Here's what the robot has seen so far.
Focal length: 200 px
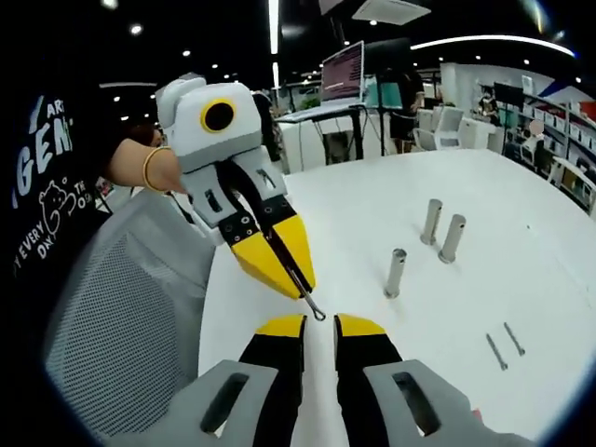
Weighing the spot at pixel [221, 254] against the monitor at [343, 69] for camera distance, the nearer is the spot at pixel [221, 254].
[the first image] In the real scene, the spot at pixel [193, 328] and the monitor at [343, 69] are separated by 850 mm, point to point.
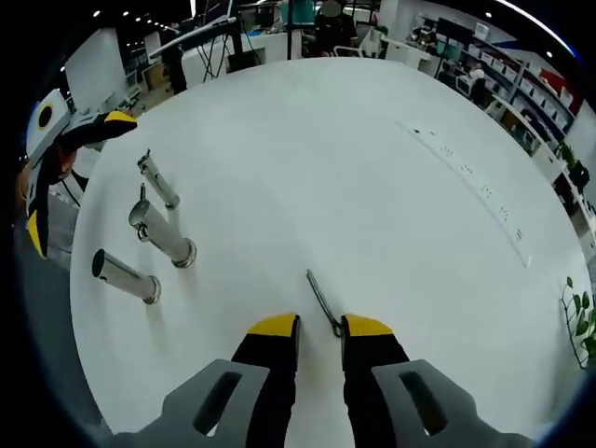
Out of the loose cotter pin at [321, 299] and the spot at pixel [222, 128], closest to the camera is the loose cotter pin at [321, 299].
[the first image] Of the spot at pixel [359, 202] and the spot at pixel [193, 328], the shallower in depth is the spot at pixel [193, 328].
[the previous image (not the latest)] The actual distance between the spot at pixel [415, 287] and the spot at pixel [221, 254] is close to 288 mm.
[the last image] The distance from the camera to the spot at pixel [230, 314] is 121 mm.
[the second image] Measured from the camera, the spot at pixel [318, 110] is 253 mm away.
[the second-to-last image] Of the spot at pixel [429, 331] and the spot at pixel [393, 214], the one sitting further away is the spot at pixel [393, 214].
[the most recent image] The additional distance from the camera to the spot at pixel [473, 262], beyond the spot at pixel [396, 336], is 27 mm.
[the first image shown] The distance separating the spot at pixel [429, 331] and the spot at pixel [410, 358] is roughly 36 mm.
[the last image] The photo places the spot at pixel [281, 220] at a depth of 159 mm.
